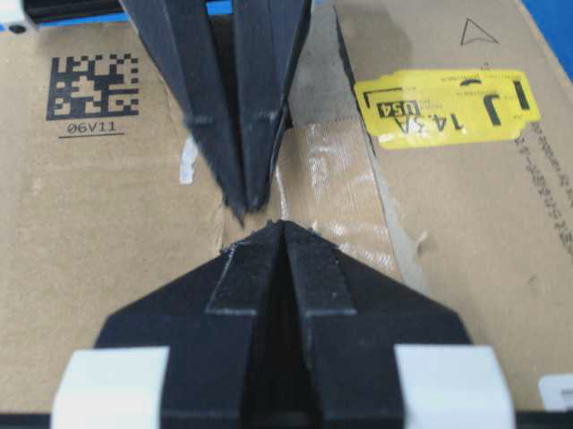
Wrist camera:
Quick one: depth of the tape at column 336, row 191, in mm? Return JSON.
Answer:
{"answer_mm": 181}
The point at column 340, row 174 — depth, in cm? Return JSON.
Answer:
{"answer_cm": 18.4}
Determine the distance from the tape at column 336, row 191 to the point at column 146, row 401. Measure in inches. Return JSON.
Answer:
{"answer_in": 4.5}
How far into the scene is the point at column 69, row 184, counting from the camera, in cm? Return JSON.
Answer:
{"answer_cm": 18.7}
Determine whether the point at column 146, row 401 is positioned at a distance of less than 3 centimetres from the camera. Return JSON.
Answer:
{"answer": false}
